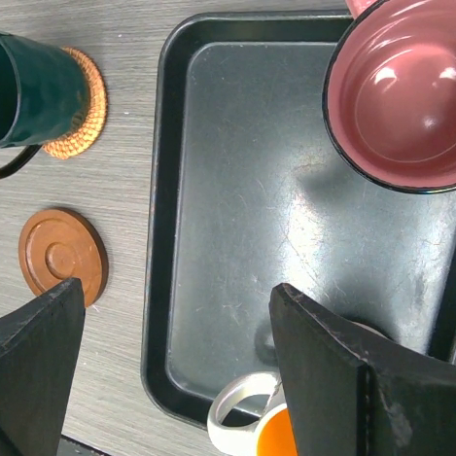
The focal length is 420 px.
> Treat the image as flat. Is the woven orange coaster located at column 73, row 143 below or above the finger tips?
above
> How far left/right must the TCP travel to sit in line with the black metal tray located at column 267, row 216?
0.07 metres to the right
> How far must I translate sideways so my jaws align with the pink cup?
0.17 metres to the right
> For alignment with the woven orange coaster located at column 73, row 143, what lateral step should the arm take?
0.10 metres to the left
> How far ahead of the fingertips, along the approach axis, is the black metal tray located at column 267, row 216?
approx. 0.15 metres
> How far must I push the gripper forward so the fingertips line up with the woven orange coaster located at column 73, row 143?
approx. 0.24 metres
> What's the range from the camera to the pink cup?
approx. 0.26 metres
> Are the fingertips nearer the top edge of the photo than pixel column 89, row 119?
no
